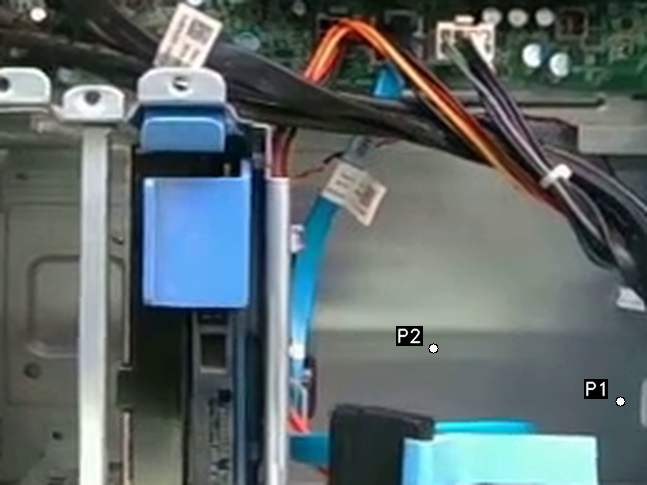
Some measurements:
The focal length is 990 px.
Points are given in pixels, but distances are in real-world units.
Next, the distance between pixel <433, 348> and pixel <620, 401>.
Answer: Around 7 cm.
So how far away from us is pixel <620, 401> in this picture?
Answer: Around 37 cm.
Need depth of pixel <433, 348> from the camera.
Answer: Around 37 cm.
